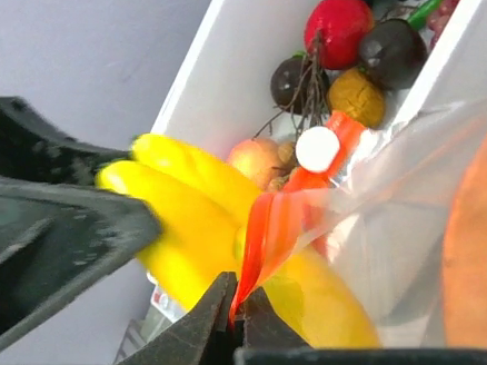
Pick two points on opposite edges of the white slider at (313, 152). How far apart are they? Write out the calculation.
Real size ≈ 4.2 cm
Edges: (303, 168), (329, 129)
Apparent size = sqrt((329 - 303)^2 + (168 - 129)^2) = 47 px
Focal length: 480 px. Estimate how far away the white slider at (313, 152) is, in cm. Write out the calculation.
Depth = focal length * real size / apparent size = 480 * 4.2 / 47 = 42.9 cm
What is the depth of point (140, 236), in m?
0.149
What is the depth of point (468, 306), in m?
0.186
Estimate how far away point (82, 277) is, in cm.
15.3
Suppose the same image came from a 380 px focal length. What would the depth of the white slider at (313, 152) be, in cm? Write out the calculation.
Depth = focal length * real size / apparent size = 380 * 4.2 / 47 = 34.0 cm
